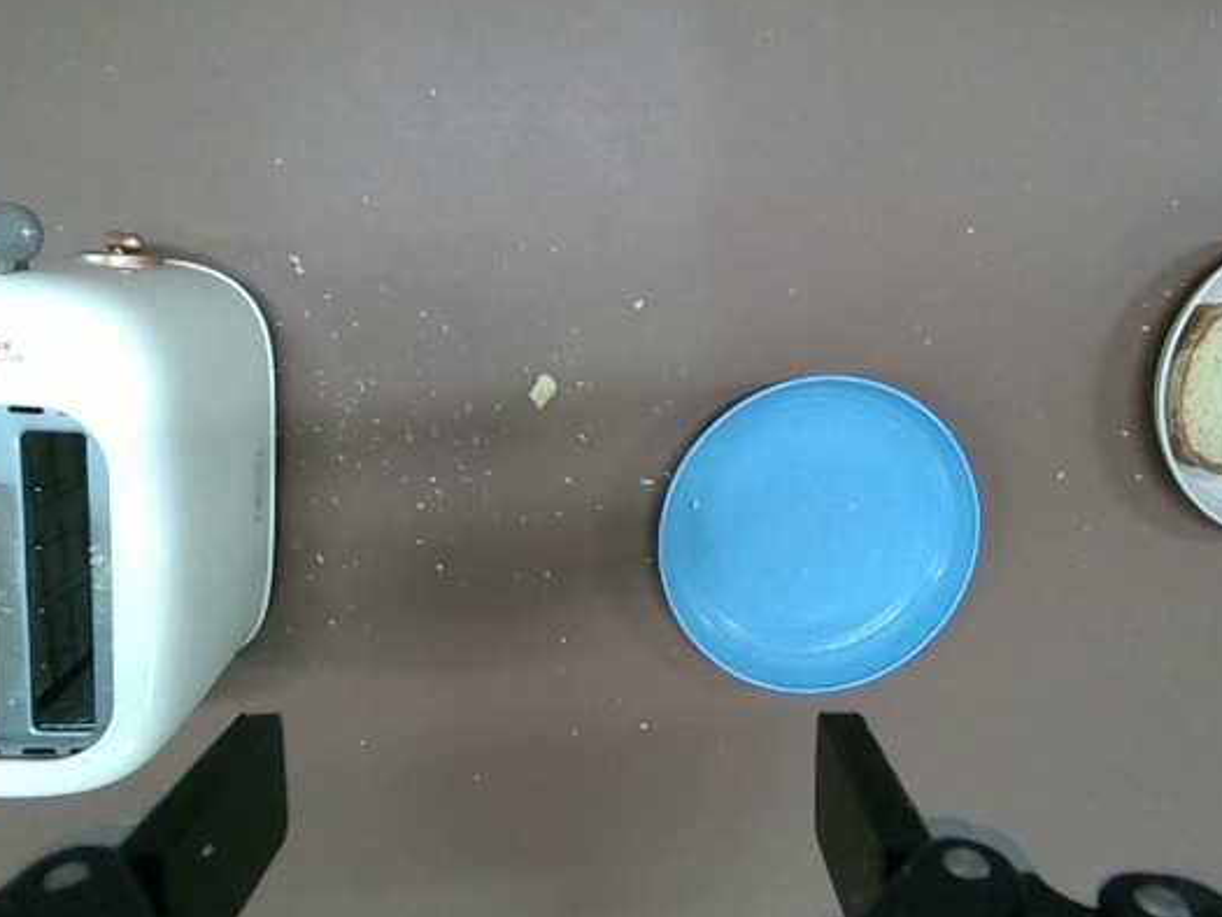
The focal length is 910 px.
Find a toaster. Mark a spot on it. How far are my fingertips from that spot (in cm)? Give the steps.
Where the fingertips would meet: at (554, 731), depth ≈ 16.4 cm
Toaster: at (108, 382), depth ≈ 35.3 cm
Forward = object depth - fingertip depth = 35.3 - 16.4 = 18.9 cm
Right of the fingertips ≈ -18.7 cm
Down from the fingertips ≈ -6.5 cm
Straight-line distance = √(forward² + right² + down²) = √(18.9² + (-18.7)² + (-6.5)²) = 27.4 cm
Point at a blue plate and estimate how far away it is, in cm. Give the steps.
Position in the image: (822, 508)
Edge pixels: (659, 535), (978, 535)
Span in the image = 978 - 659 = 319 px
True span ≈ 19.7 cm
Distance from the camera = focal length · true span / span in the image = 910 · 19.7 / 319 = 56.2 cm
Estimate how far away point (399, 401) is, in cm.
52.6
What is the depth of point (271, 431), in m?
0.504
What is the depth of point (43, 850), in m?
0.548
